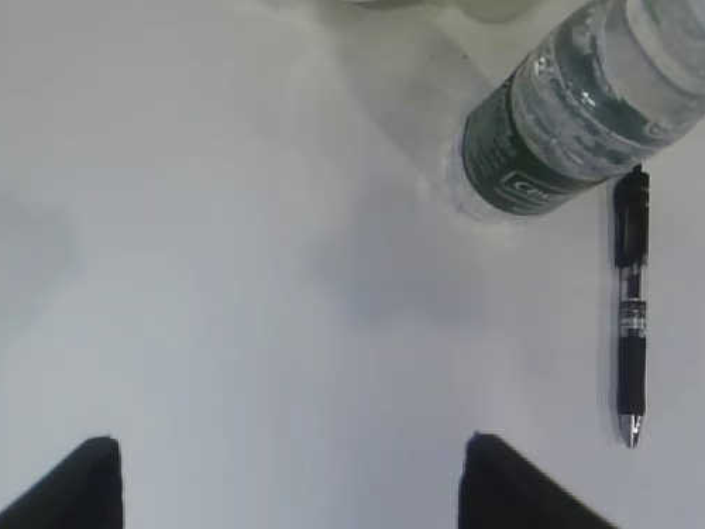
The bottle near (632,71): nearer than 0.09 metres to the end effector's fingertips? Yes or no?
No
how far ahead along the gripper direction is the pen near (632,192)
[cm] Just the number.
25.0
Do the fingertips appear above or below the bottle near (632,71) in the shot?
Below
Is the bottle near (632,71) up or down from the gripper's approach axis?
up
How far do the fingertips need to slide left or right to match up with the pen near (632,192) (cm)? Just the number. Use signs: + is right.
17.4
